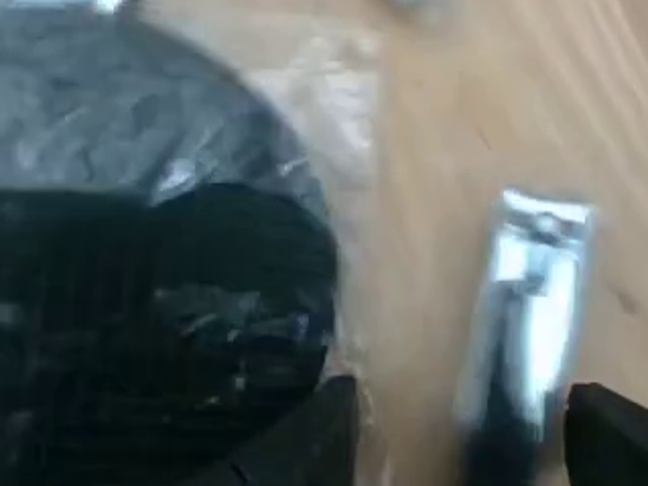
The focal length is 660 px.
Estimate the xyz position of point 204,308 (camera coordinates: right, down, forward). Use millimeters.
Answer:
(-18, 10, 105)

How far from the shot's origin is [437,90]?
116 mm

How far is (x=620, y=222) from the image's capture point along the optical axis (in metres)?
0.108

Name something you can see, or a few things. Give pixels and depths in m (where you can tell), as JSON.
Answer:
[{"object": "slim silvery stick", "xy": [519, 362], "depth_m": 0.103}, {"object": "clear sachet", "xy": [45, 310]}]

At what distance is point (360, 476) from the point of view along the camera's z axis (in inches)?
3.95

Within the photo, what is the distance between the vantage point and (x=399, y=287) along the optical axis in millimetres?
108

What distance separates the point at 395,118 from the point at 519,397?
0.169 ft

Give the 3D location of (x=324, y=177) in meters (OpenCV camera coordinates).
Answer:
(0.000, -0.011, 0.113)

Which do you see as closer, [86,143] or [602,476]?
[602,476]

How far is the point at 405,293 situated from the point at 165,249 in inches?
1.53

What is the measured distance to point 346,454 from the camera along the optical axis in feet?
0.292

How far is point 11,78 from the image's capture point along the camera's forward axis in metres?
0.116

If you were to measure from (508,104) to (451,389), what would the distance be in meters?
0.050

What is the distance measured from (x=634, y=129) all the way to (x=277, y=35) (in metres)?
0.065

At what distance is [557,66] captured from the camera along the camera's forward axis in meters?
0.116

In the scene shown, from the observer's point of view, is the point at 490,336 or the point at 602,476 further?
the point at 490,336

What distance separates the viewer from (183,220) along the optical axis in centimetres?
10.9

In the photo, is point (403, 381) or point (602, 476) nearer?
point (602, 476)
